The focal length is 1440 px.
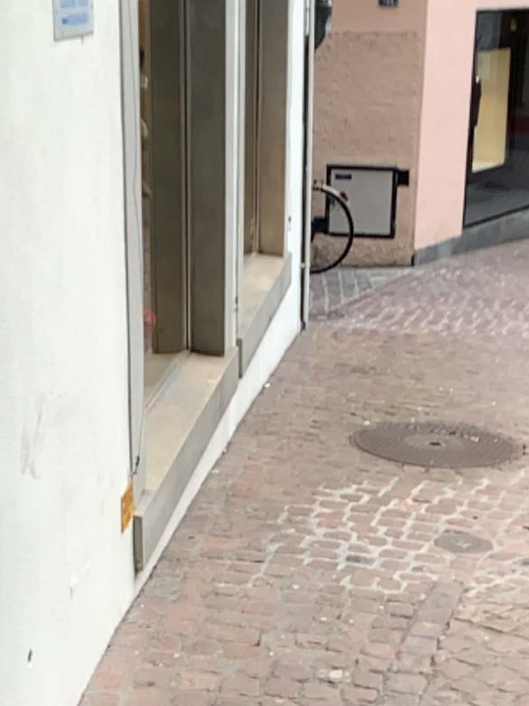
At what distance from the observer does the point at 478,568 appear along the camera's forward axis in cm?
437

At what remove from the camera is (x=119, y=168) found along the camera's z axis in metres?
3.70

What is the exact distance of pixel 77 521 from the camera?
3324mm

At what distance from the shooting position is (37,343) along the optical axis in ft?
9.35

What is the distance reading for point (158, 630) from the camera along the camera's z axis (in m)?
3.85

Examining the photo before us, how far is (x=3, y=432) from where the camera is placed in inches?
102

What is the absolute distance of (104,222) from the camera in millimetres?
3568

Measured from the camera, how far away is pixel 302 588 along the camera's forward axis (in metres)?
4.18
